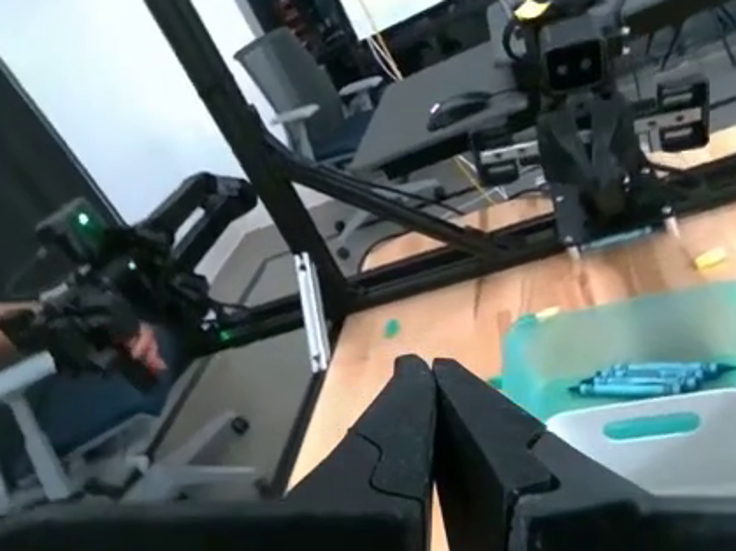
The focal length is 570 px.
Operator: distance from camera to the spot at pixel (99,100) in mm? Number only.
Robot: 2597
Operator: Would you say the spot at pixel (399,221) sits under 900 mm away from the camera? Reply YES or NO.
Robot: YES
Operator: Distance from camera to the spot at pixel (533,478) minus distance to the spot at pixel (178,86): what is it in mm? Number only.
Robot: -2951
